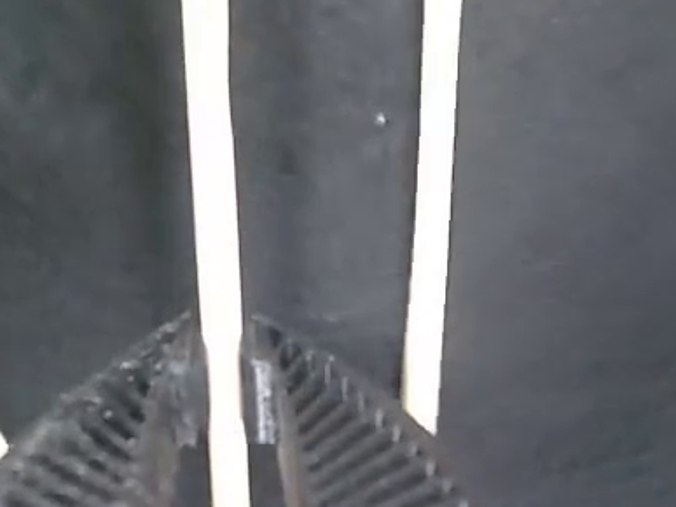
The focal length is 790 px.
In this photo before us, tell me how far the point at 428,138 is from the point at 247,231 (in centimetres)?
3.6

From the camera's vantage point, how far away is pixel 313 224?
14.0 cm

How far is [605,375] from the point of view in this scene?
15.2 cm

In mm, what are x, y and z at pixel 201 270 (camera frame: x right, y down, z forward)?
(-24, 3, 139)

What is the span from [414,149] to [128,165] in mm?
50

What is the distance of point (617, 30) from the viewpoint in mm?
139

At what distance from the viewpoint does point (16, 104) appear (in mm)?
130

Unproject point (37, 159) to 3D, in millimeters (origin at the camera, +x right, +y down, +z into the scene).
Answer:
(-51, -16, 132)

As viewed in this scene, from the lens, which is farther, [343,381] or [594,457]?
[594,457]

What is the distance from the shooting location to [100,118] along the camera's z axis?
0.432ft

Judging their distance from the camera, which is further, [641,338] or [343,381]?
[641,338]

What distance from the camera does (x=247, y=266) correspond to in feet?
0.458

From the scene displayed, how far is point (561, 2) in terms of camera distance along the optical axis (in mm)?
137

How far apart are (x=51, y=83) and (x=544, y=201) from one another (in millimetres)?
88

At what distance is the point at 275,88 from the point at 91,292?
1.89 inches

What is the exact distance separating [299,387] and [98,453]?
0.099 feet

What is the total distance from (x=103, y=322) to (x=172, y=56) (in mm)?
48

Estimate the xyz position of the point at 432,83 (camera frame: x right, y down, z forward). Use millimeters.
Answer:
(16, -30, 137)

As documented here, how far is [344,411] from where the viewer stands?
10.9 centimetres

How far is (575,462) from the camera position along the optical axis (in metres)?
0.155
